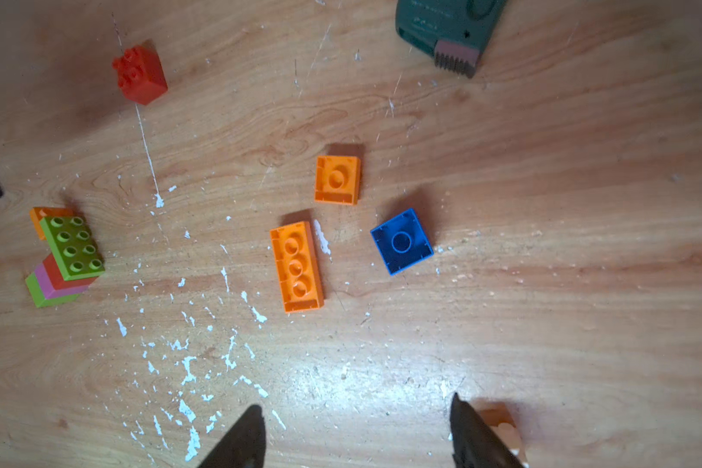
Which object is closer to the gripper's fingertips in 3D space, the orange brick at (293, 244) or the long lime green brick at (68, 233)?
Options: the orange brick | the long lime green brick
the orange brick
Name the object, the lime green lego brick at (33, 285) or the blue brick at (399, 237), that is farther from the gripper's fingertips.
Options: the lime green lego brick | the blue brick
the lime green lego brick
